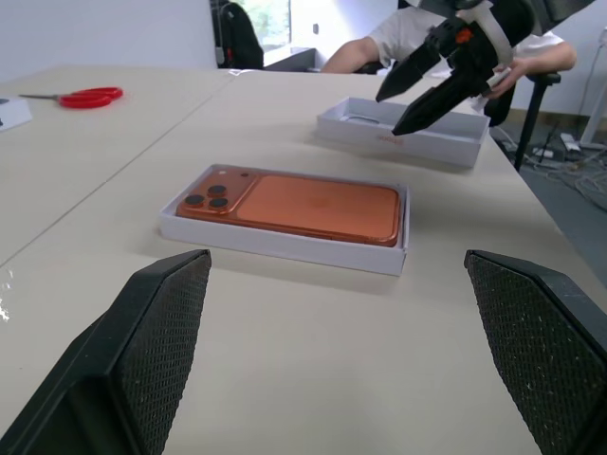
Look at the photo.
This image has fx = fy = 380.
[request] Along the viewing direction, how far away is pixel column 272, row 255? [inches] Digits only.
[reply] 10
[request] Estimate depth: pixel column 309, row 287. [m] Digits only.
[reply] 0.23
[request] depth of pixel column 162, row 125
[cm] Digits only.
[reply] 46
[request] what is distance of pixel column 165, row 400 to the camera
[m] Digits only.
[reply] 0.07
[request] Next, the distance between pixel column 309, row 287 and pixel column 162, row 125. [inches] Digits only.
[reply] 13
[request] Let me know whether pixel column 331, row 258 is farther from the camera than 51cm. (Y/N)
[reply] N
